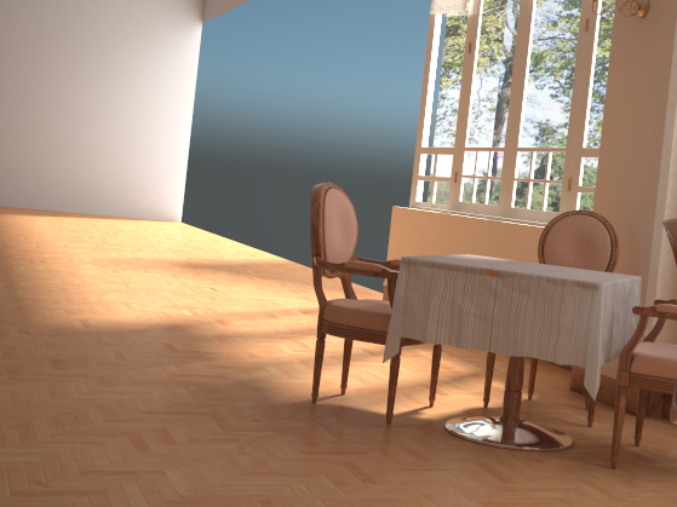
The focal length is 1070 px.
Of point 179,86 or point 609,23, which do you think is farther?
point 179,86

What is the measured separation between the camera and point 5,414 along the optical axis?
3860mm

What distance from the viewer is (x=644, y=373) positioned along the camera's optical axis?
12.6 feet

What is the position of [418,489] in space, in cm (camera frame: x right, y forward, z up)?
(25, 340, -74)

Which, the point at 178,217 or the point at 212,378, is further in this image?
the point at 178,217

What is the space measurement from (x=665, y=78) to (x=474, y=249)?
8.92 feet

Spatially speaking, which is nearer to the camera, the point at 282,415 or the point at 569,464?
the point at 569,464

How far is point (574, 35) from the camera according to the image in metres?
6.70

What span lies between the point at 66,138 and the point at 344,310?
1449 cm

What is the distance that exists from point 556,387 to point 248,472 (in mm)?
2563

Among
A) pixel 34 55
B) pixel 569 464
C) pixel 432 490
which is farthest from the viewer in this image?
pixel 34 55

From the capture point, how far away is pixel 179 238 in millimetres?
14293

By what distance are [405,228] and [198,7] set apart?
11.0m

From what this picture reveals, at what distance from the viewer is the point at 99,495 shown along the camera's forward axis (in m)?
3.04

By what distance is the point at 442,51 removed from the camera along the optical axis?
28.3ft

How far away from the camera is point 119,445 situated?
3584 millimetres

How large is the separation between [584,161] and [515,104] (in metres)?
1.03

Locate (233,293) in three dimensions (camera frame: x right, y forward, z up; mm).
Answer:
(-816, 8439, -308)

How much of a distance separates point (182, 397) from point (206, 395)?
0.13m

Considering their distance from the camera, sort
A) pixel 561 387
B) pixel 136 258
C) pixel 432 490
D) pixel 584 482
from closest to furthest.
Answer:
pixel 432 490
pixel 584 482
pixel 561 387
pixel 136 258

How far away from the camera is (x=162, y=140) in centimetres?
1850

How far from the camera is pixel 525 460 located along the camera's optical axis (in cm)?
392

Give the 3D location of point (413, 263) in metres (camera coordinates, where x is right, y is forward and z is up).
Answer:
(0.29, 4.07, -0.04)
